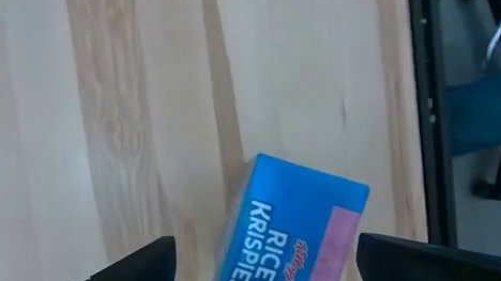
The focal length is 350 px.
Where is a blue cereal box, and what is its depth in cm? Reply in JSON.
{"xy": [287, 261], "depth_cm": 13.0}
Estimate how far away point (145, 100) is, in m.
0.244
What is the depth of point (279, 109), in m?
0.252
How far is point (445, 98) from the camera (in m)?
0.265
